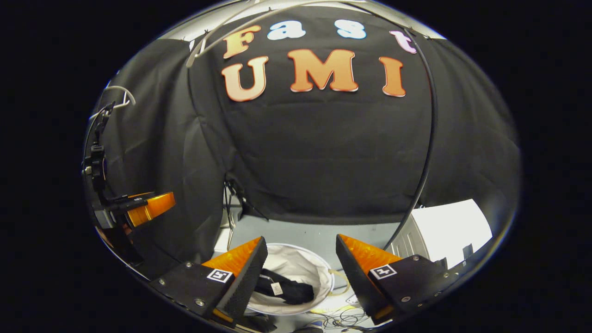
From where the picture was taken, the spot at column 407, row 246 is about 39.4 centimetres away.
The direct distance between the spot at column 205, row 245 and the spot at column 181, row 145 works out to 84.4 centimetres.
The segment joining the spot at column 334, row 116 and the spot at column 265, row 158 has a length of 52.1 centimetres.
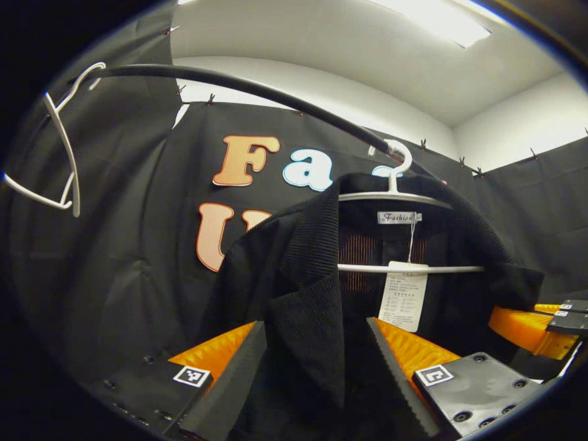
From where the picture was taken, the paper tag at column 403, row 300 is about 19.5 centimetres away.
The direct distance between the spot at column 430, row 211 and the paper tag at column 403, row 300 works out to 12.1 centimetres.
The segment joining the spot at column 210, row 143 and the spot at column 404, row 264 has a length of 104.3 centimetres.
